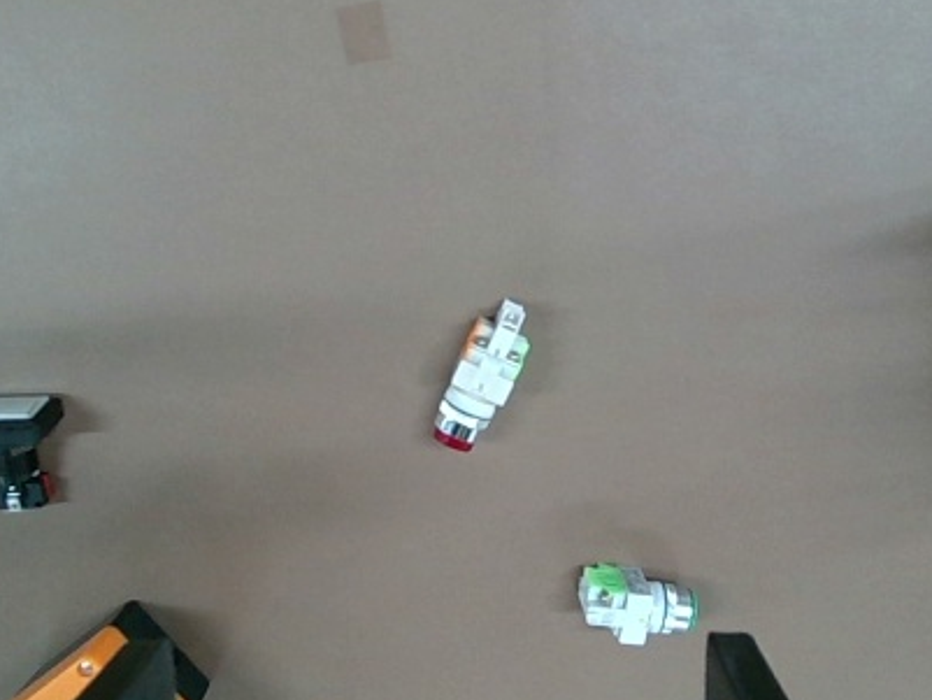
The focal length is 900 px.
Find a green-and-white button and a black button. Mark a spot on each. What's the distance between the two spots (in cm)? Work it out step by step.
Green-and-white button: pixel (635, 603), depth: about 48.8 cm
Black button: pixel (3, 445), depth: about 46.2 cm
Offset in the image plane: about 34.2 cm
Depth offset = 48.8 - 46.2 = 2.6 cm
Distance = sqrt(offset in the image plane^2 + depth offset^2) = sqrt(34.2^2 + 2.6^2) = 34.3 cm
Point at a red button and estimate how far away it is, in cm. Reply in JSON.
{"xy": [484, 377], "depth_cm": 46.4}
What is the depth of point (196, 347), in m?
0.490
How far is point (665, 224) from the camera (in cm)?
48.8
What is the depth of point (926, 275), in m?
0.499
